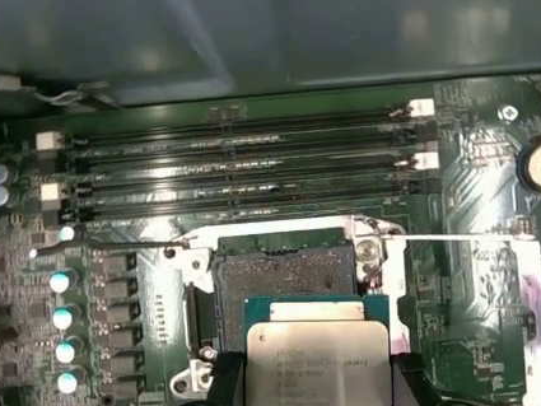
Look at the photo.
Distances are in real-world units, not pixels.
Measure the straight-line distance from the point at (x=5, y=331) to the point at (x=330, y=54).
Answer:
17.3 centimeters
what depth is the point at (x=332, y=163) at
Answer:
20.9 centimeters
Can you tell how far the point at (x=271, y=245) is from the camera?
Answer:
21.1 centimeters
